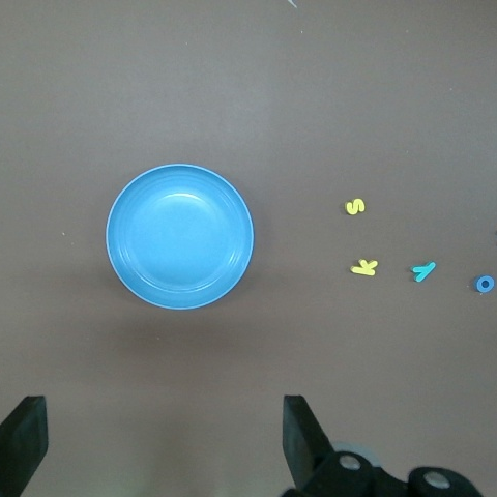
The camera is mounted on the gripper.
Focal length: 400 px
- Euclidean distance to the blue plate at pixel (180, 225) from fingertips: 40 cm
